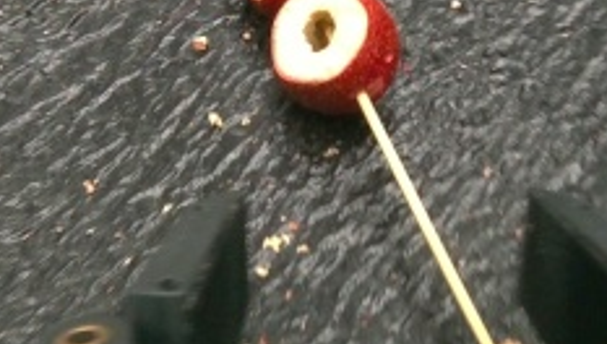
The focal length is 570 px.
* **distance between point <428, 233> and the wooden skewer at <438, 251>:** 0.5 centimetres
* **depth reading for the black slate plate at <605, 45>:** 14.8 centimetres
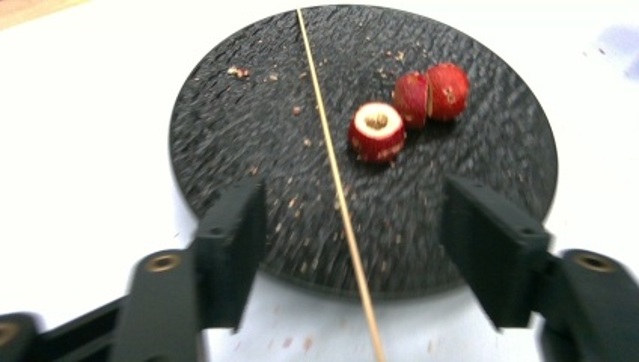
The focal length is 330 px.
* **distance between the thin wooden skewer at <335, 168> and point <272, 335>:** 8.6 centimetres
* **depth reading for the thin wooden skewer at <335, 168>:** 17.5 centimetres
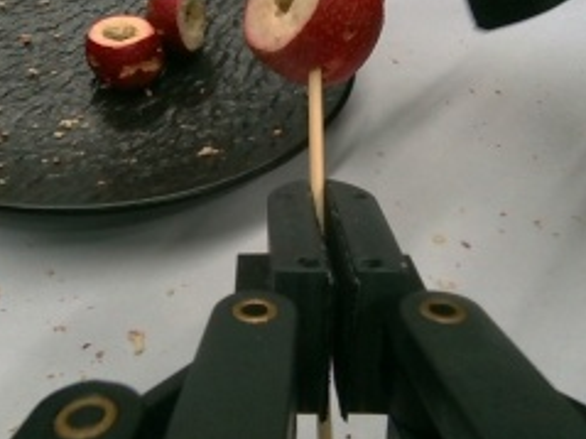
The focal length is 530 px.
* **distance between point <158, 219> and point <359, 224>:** 10.9 centimetres
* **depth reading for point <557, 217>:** 20.9 centimetres
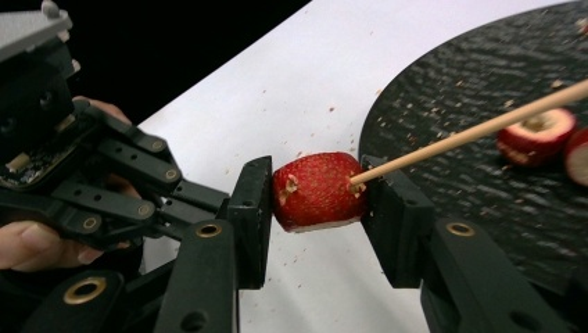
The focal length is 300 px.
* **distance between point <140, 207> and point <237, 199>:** 8.0 centimetres
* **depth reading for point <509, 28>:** 20.5 centimetres
